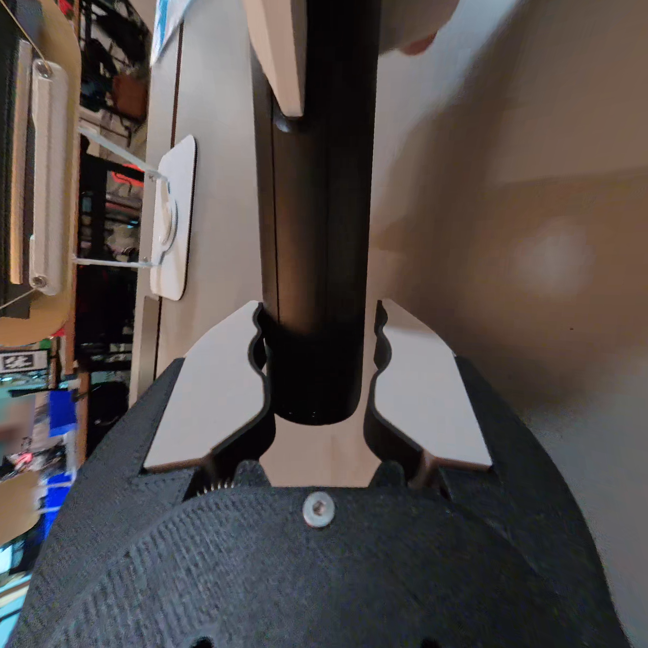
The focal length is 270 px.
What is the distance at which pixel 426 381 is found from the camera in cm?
8.2

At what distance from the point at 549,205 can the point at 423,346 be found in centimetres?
7.9

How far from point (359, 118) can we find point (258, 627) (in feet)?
0.398

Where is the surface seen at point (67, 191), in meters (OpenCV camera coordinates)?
(-0.261, -0.135, 0.276)

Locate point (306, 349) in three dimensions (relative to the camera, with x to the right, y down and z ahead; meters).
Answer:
(-0.007, 0.010, 0.106)

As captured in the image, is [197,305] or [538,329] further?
[197,305]

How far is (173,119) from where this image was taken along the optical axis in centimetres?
42.8

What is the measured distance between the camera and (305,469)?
0.665 feet

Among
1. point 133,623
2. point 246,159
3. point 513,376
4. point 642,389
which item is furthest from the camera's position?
point 246,159

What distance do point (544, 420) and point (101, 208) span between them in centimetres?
188.4

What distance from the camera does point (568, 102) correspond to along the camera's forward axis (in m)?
0.105

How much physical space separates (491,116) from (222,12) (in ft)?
1.241

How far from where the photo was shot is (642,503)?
0.090 meters

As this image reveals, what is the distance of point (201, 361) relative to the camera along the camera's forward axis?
90mm

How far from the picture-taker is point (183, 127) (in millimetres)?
395

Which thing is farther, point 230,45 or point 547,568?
point 230,45

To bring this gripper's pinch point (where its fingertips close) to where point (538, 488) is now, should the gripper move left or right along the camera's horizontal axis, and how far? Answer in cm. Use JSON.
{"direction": "right", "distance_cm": 4.6}

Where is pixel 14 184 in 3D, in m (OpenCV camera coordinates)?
(-0.287, -0.129, 0.252)

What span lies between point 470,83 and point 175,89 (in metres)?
0.492

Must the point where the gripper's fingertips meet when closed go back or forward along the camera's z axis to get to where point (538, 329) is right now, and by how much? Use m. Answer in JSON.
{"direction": "back", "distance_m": 0.035}

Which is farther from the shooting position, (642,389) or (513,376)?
(513,376)

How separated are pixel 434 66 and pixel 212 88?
30.8 cm

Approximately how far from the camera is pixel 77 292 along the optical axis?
137.5 cm

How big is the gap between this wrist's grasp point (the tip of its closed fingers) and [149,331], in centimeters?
47.6

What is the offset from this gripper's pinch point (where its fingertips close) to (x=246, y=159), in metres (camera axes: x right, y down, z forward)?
(-0.075, -0.154, 0.126)

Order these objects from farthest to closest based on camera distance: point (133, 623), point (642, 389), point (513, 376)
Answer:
point (513, 376) > point (642, 389) > point (133, 623)

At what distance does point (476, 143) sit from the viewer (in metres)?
0.127
